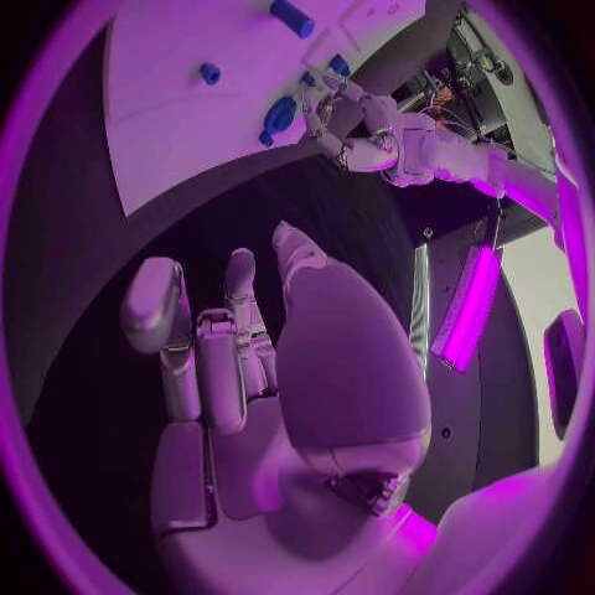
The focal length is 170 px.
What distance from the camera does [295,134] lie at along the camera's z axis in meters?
0.321

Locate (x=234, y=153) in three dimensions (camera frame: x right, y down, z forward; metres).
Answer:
(-0.095, -0.189, 0.225)

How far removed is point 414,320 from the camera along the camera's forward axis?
183.2 centimetres

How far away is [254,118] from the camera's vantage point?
186 mm

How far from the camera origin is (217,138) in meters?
0.169

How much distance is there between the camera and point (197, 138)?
5.65 inches

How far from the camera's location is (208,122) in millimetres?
136

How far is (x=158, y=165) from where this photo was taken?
0.412ft

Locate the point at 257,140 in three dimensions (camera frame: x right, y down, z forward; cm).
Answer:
(-6.2, -21.8, 23.8)

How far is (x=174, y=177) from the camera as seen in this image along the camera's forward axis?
0.163 meters

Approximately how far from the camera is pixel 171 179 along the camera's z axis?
0.161 metres

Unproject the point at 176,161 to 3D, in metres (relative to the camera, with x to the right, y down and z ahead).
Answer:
(-0.140, -0.130, 0.146)
